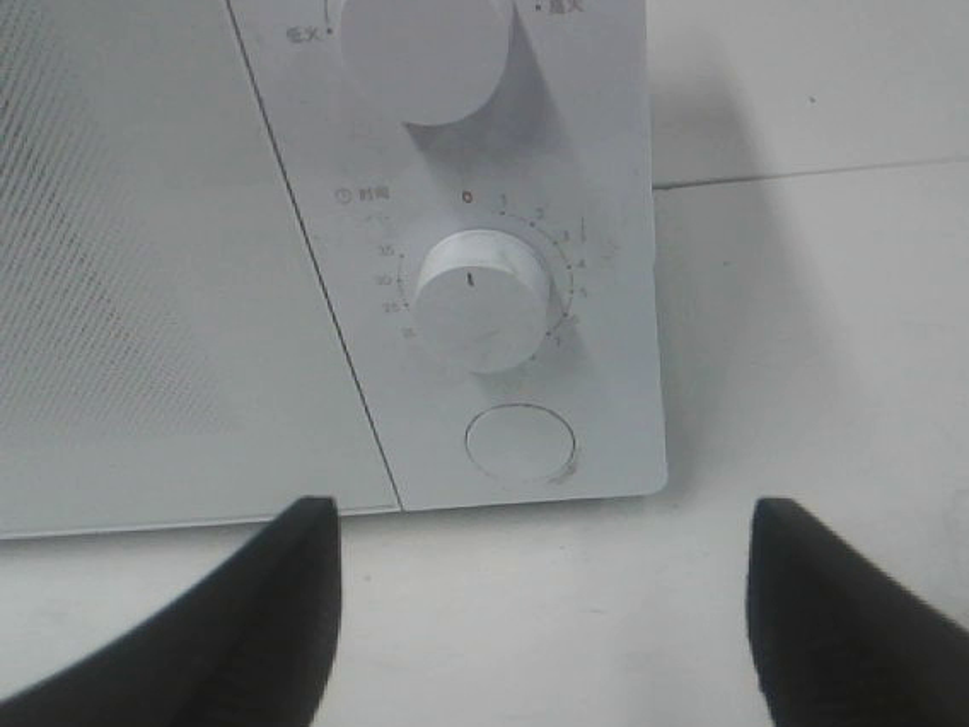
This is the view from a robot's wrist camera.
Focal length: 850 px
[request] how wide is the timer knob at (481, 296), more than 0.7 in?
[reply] Yes.
